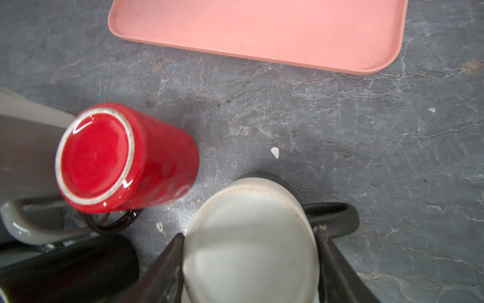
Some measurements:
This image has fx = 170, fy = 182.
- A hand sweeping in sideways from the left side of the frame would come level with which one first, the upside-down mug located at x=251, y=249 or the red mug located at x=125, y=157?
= the red mug
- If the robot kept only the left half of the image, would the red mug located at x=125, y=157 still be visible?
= yes
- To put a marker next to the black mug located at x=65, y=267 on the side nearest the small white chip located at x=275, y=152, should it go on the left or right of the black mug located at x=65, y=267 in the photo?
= right
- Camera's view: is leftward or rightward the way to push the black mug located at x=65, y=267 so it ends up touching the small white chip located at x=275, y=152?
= rightward
